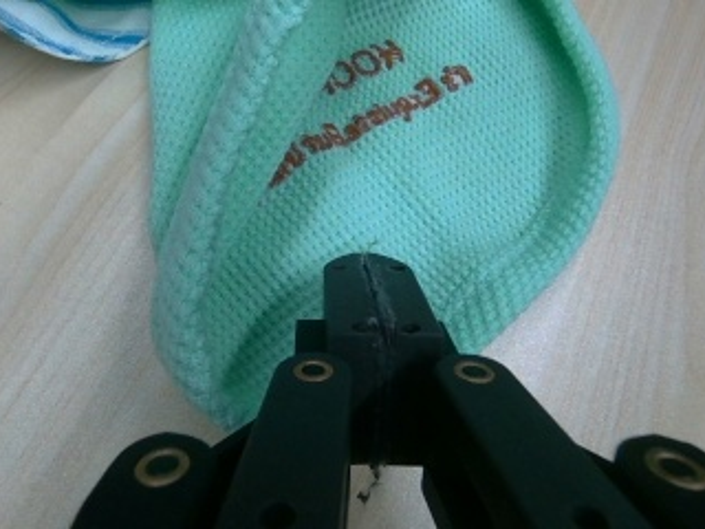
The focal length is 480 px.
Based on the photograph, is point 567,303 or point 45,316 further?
point 567,303

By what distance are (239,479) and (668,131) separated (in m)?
0.160

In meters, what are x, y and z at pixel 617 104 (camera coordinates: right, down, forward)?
(0.080, -0.049, 0.150)

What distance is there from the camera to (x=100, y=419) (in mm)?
99

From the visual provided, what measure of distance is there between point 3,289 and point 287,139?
73mm

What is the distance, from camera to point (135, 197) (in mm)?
115

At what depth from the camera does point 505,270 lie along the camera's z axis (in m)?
0.125

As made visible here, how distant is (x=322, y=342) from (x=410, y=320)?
1.5 cm

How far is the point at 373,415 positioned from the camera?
0.251 feet

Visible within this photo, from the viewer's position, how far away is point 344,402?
64 millimetres

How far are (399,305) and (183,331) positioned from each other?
39mm

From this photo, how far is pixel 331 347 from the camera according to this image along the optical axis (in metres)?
0.076

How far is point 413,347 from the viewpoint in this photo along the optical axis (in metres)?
0.076

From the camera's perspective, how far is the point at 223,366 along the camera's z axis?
0.088 metres

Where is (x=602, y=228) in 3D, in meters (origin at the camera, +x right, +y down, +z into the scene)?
(0.068, -0.010, 0.135)

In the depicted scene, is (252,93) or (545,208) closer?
(252,93)

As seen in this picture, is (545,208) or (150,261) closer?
(150,261)
